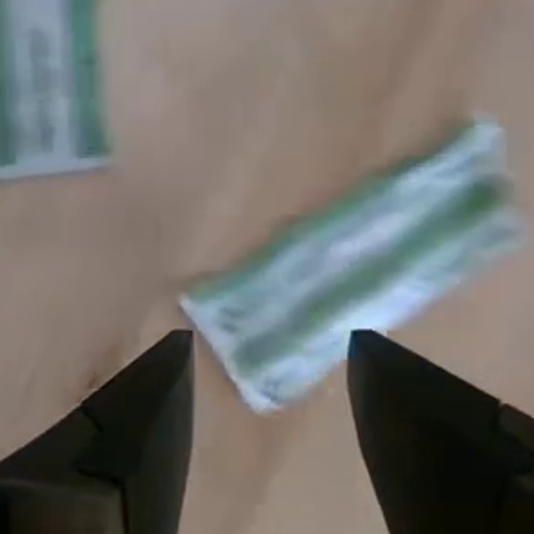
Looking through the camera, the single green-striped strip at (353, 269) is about 14.9 cm away.
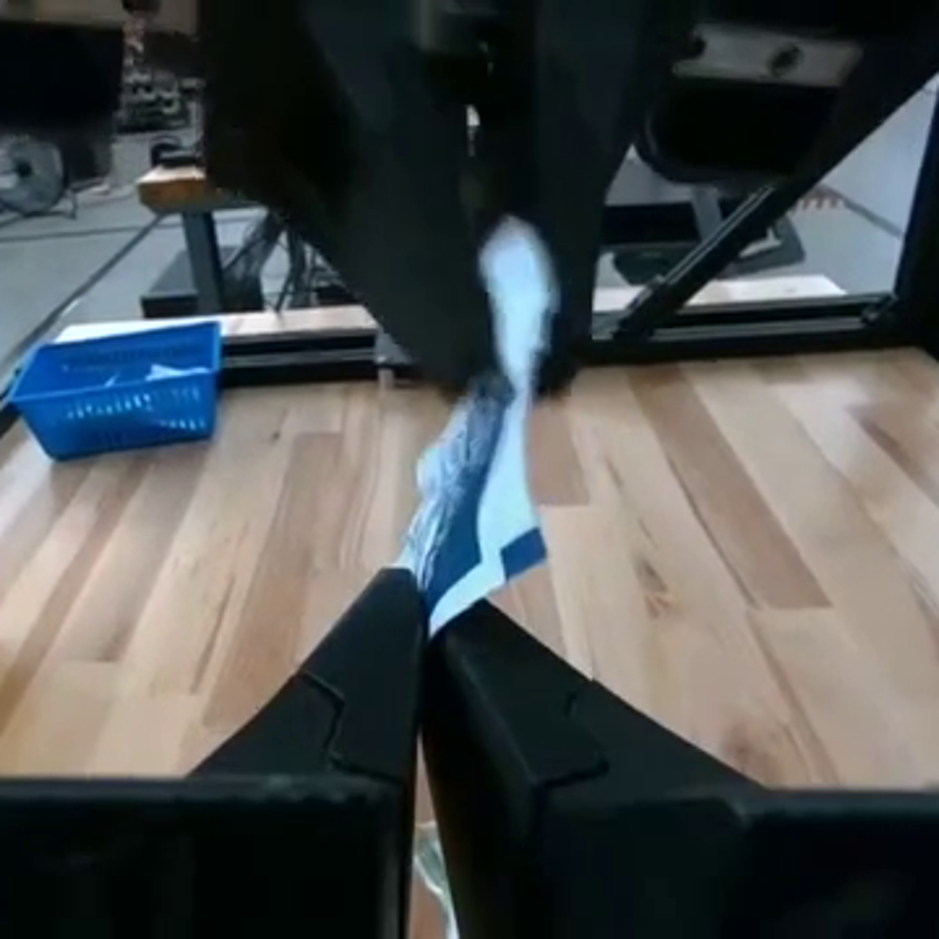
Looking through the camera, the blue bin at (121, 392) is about 61.4 cm away.
